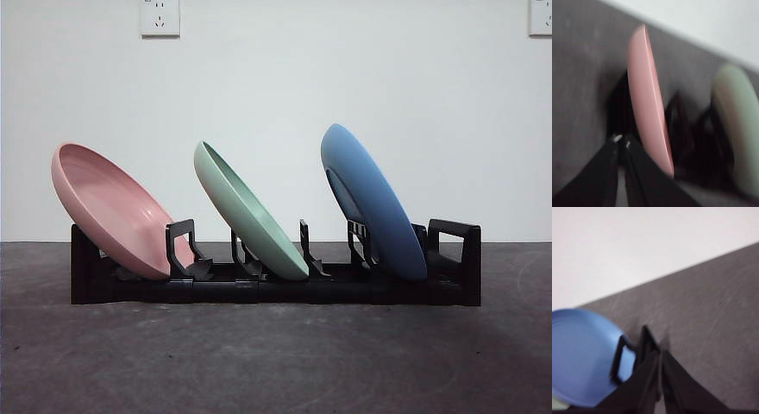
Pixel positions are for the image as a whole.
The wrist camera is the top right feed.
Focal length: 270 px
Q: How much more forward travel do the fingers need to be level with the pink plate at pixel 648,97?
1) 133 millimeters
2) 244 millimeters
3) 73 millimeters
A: 1
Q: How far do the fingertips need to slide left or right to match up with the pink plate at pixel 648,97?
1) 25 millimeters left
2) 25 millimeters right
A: 2
